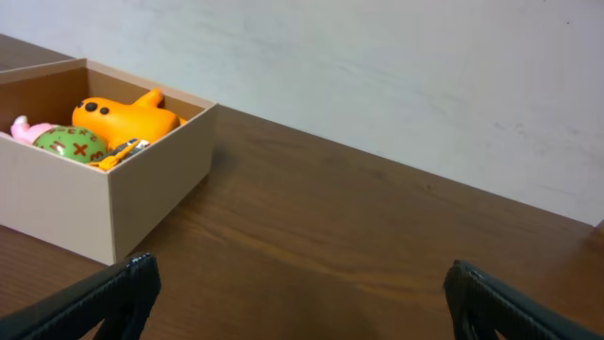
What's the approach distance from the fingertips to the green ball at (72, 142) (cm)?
18.6 centimeters more.

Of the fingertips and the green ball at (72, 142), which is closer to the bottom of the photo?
The fingertips are closer to the bottom edge than the green ball at (72, 142).

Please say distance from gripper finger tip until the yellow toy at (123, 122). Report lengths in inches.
Something like 12.6 inches.

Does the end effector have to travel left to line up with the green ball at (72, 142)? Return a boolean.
True

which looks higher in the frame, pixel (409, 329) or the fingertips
In the frame, the fingertips appear higher than pixel (409, 329).

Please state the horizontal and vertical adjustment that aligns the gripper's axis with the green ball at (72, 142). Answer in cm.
Go 20.7 centimeters to the left and 2.1 centimeters down.

